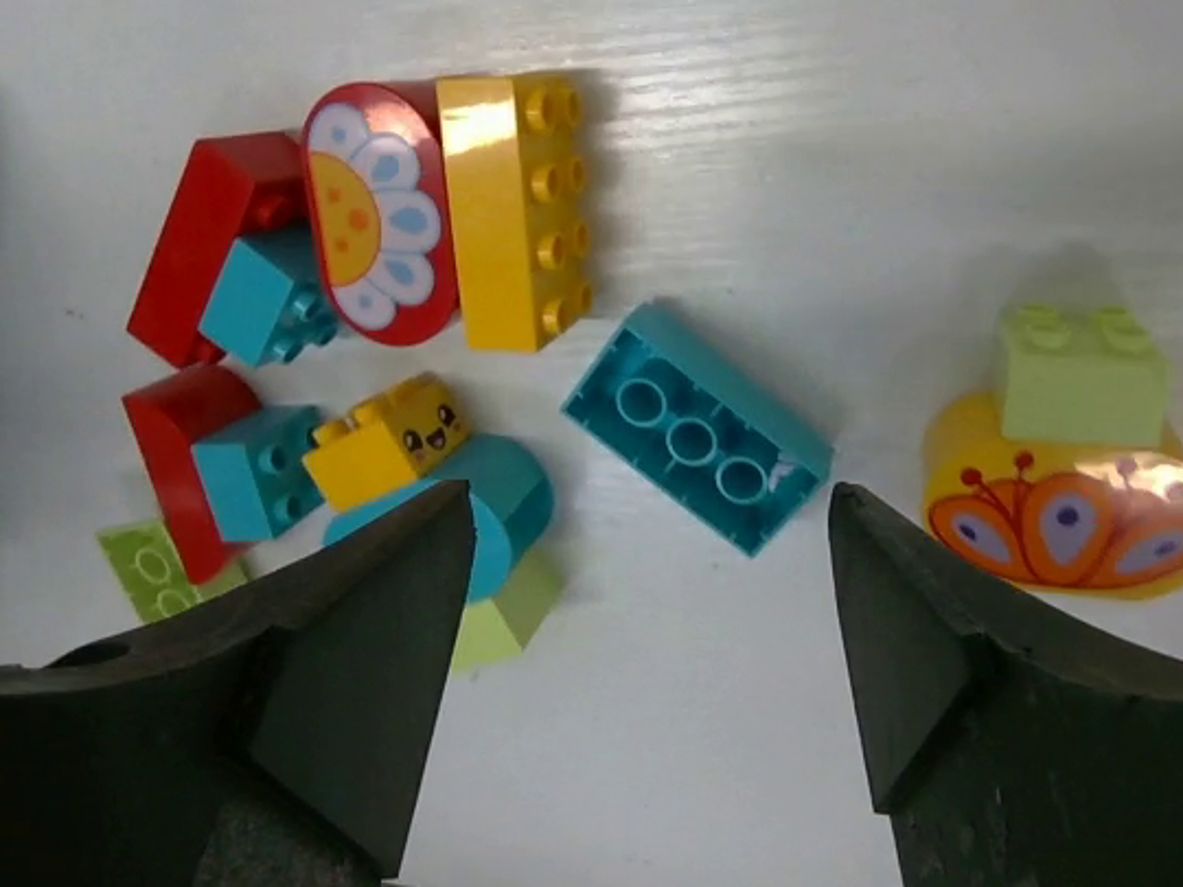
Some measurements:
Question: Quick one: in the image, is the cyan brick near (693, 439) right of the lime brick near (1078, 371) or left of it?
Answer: left

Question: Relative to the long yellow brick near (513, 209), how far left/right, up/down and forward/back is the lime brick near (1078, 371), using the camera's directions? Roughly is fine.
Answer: 12 cm to the right, 4 cm down and 2 cm back

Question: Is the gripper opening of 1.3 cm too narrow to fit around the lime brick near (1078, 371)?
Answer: yes

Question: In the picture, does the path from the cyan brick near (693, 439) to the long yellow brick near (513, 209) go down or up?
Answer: up

